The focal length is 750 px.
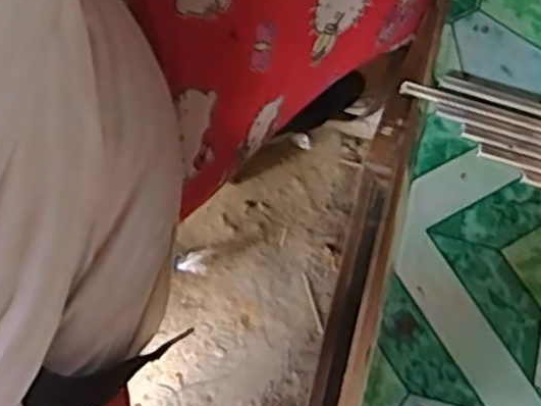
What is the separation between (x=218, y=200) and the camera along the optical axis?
3.148 ft

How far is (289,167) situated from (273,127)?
46.0 centimetres

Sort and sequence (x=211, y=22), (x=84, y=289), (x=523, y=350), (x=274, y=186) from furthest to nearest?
(x=274, y=186), (x=211, y=22), (x=84, y=289), (x=523, y=350)

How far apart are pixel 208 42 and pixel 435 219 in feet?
0.579

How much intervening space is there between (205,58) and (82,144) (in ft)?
0.475

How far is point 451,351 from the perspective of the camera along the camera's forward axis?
12.96 inches

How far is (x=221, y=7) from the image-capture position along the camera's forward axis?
424 mm

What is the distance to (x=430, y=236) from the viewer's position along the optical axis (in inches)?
13.39

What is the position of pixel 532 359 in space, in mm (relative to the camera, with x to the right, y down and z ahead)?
(115, 68, 329)

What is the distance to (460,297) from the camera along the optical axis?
0.333 meters

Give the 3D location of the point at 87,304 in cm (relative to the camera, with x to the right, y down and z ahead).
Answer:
(-8.7, 4.7, 37.1)

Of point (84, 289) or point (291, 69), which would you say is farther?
point (291, 69)

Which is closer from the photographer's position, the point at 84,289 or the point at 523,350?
the point at 523,350

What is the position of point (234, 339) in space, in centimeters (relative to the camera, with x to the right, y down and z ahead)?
(-4.1, 16.1, 92.7)

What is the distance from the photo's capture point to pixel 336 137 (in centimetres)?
95.2

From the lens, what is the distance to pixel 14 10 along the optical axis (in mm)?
241

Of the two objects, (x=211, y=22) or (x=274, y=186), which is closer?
(x=211, y=22)

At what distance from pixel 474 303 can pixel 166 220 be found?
175 mm

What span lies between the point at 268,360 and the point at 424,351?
609 mm

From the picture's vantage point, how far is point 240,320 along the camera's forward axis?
92.8 centimetres

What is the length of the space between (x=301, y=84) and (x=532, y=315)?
21.3 cm

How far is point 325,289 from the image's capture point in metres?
0.938

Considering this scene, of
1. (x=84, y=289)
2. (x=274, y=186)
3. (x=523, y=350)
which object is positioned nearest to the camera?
(x=523, y=350)
